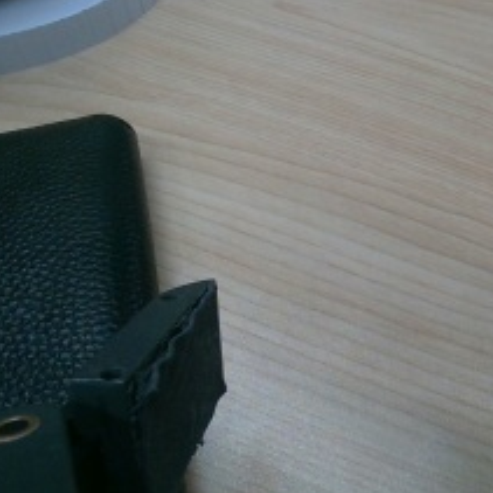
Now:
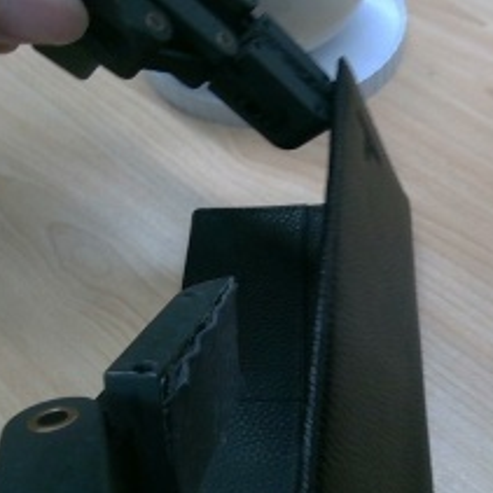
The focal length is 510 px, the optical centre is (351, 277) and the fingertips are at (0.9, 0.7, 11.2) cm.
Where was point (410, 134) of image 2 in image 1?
[179, 58]
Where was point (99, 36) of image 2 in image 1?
out of view
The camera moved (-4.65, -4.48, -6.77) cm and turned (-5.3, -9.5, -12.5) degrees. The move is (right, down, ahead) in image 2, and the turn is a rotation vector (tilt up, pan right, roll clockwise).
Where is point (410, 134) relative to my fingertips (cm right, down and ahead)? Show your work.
Match in image 1: (179, 58)
Lens distortion: small
Corrected for the turn = (179, 58) rotated by (5.3, 9.5, 12.5) degrees = (319, -15)
Shift in y = -15 − 134 = -149 px
Pixels from centre = -15 − 277 = -292 px
Depth = (focal length × move down − pixels from centre × move ahead) / shift = (510 × (-4.48) − (-292) × (-6.77)) / (-149) = (-2284.8 − 1976.84) / (-149) = -4261.64 / (-149) = 28.6 cm
Right of the camera = (x − centre x) × depth / focal length = (410 − 351) × 28.6 / 510 = 3.3 cm
Down from the camera = (y − centre y) × depth / focal length = (134 − 277) × 28.6 / 510 = -8.0 cm
Offset = (right, down, depth) − fingertips = (3.3, -8.0, 28.6) − (0.9, 0.7, 11.2) = (2.4, -8.7, 17.4) cm
Between the fingers? no
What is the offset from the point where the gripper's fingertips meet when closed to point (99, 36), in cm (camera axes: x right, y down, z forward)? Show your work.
Match in image 1: out of view, so can't triangulate
Depth ≈ 15.8 cm
Right of the camera ≈ -7.9 cm
Down from the camera ≈ -7.6 cm
Offset = (right, down, depth) − fingertips = (-7.9, -7.6, 15.8) − (0.9, 0.7, 11.2) = (-8.8, -8.3, 4.6) cm
Between the fingers? no
